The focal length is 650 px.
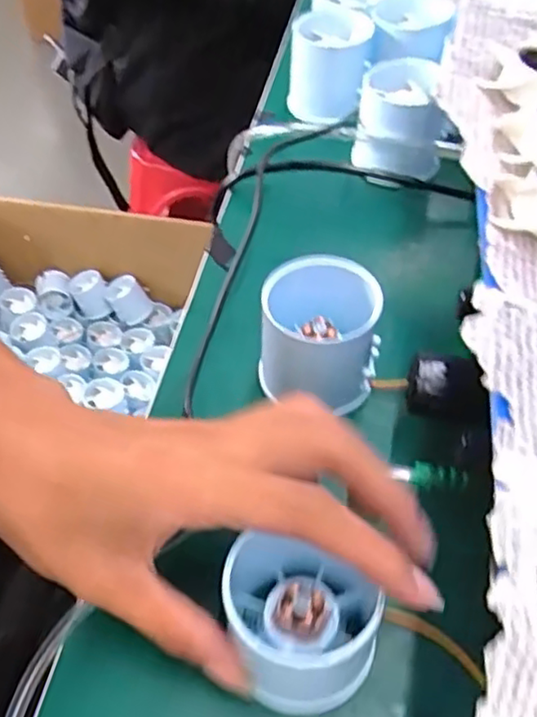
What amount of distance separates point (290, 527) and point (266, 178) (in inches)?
10.47

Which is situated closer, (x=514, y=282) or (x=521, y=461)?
(x=521, y=461)

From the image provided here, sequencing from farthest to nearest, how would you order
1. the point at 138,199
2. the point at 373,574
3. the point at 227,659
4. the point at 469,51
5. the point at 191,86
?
the point at 138,199 > the point at 191,86 > the point at 469,51 > the point at 227,659 > the point at 373,574

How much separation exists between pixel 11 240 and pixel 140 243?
207 mm

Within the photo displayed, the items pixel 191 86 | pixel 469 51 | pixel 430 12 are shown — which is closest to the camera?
pixel 469 51

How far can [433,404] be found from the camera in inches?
10.57

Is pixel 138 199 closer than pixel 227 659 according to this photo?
No

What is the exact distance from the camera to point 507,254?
0.23 m

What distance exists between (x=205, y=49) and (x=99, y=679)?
88.2 centimetres

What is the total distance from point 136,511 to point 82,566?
0.103 feet

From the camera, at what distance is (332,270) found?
0.963 feet

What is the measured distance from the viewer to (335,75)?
1.452 ft

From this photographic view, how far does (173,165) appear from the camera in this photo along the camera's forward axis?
37.36 inches

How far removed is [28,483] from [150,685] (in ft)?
0.29

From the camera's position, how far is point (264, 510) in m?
0.19

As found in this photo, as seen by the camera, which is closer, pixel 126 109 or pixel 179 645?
pixel 179 645

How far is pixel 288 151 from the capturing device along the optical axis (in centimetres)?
39.2

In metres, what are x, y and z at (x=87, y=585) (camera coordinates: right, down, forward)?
(-0.060, 0.075, 0.209)

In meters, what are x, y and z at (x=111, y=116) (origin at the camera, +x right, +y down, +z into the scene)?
(-0.223, -0.338, 0.960)

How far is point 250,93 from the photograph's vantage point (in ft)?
3.01

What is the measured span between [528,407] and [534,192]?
0.290ft

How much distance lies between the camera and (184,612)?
208 millimetres

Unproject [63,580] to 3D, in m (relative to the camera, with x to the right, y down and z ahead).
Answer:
(-0.069, 0.074, 0.209)
